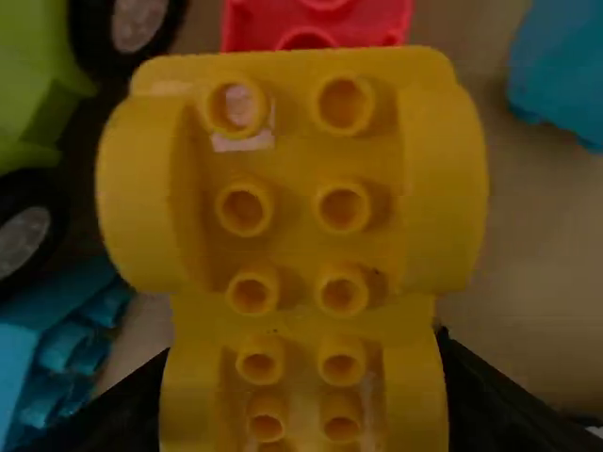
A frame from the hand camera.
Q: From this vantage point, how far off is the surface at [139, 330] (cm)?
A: The surface at [139, 330] lies at roughly 10.4 centimeters from the camera.
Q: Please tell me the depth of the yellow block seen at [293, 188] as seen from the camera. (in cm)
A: Seen from the camera, the yellow block seen at [293, 188] lies at a depth of 5.9 centimeters.
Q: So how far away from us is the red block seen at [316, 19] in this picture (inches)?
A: From where the picture was taken, the red block seen at [316, 19] is about 2.6 inches away.
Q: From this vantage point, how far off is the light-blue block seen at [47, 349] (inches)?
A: The light-blue block seen at [47, 349] is at a depth of 2.9 inches.
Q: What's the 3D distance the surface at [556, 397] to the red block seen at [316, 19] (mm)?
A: The vector from the surface at [556, 397] to the red block seen at [316, 19] has a length of 117 millimeters.
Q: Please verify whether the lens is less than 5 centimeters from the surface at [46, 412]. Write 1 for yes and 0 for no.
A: 0
